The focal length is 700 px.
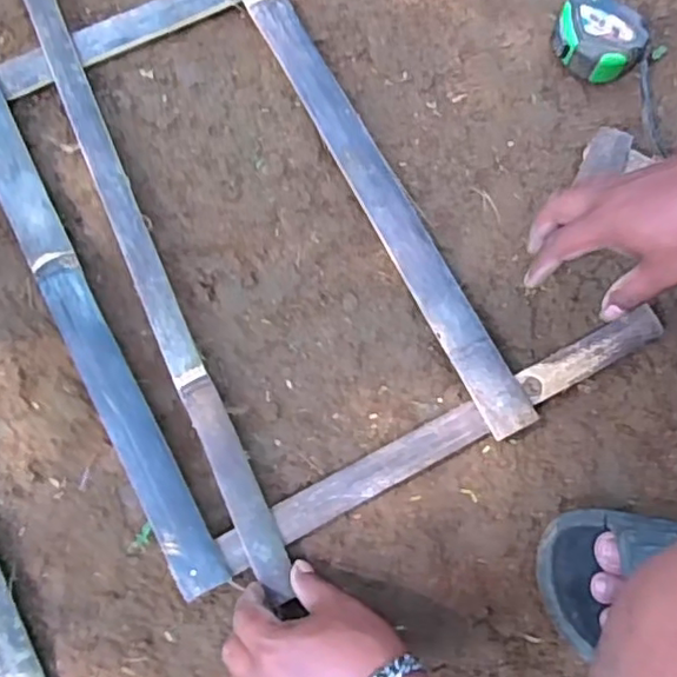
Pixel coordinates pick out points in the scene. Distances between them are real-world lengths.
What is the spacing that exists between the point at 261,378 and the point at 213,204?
154mm

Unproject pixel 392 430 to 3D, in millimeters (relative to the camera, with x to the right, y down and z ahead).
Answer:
(44, 74, 560)

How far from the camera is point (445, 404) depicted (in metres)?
0.562

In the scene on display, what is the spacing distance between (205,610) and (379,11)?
0.536 meters

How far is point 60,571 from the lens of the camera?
1.753ft

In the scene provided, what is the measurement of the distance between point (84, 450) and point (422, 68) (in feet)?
1.429

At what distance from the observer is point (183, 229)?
59.8 cm

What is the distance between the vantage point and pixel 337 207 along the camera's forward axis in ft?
1.967

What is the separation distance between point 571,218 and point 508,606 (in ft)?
0.962

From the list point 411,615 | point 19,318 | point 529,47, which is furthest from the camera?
point 529,47

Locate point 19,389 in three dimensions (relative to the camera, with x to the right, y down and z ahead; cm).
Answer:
(-24.9, 4.0, 55.9)

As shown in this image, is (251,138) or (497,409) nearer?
(497,409)

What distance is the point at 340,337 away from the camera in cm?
57.6

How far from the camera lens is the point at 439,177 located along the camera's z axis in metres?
0.610

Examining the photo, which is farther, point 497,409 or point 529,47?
point 529,47

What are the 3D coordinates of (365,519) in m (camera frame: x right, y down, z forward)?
(0.022, 0.141, 0.540)

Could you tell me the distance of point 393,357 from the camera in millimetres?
575

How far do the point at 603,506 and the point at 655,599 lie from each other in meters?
0.365

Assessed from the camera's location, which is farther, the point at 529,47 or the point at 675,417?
the point at 529,47

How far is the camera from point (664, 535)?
0.495 m

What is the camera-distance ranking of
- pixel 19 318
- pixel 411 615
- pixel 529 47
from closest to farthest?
pixel 411 615, pixel 19 318, pixel 529 47

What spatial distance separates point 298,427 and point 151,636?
0.190 m

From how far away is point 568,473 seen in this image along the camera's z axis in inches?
21.69
